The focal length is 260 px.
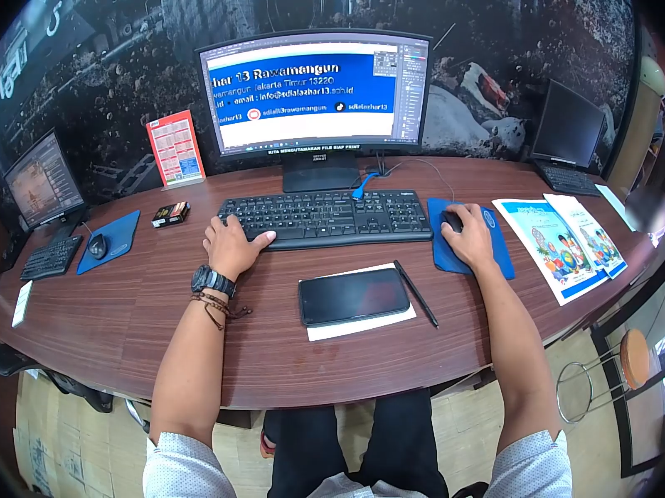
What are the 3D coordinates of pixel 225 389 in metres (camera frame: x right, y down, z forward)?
(-0.148, 0.195, 0.294)

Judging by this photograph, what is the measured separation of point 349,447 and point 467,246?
2.926 ft

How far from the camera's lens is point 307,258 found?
1.460 ft

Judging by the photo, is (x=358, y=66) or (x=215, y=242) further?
(x=358, y=66)

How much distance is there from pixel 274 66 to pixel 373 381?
589mm

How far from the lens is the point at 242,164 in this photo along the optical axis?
2.263 feet

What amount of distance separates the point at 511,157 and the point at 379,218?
29.22 inches

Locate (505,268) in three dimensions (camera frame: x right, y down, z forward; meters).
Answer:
(0.335, 0.037, 0.411)

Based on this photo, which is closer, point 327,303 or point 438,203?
point 327,303

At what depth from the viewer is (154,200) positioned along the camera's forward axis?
1.991 ft

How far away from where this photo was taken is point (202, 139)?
1.994ft

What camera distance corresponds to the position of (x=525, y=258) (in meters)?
0.430

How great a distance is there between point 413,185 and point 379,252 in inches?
9.46

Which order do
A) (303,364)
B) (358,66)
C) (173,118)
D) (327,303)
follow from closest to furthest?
1. (303,364)
2. (327,303)
3. (358,66)
4. (173,118)

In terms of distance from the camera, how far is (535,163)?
2.239 feet

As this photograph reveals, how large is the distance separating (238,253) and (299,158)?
16.50 inches

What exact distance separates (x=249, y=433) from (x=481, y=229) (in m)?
1.073

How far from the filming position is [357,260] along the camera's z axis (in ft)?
1.430

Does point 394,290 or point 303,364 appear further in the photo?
point 394,290

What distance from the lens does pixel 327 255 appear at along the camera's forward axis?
0.446 meters

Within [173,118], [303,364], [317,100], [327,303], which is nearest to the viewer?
[303,364]

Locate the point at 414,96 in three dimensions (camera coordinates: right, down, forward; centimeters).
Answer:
(18.5, -34.5, 48.2)

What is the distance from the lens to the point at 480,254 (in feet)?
1.251
